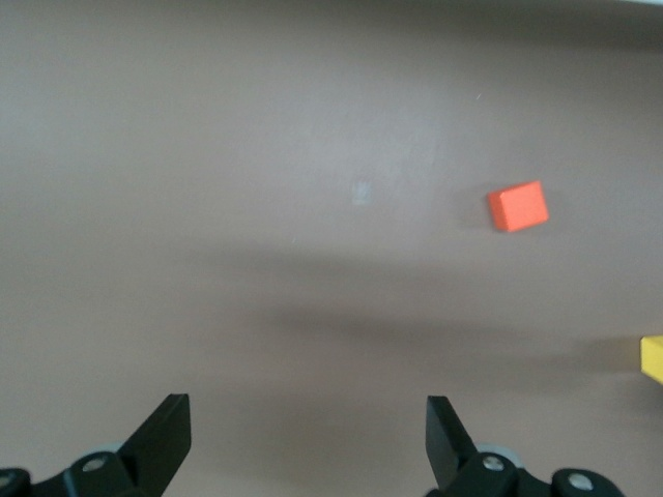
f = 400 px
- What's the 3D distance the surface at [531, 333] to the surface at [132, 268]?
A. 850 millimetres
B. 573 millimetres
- B
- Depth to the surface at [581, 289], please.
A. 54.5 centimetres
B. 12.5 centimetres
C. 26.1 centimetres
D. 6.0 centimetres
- A
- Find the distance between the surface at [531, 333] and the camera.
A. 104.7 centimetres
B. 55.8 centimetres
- B
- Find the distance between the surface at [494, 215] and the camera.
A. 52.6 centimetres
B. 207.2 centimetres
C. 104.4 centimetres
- A
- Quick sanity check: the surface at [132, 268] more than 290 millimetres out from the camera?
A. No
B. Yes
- B
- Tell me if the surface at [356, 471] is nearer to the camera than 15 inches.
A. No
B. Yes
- A
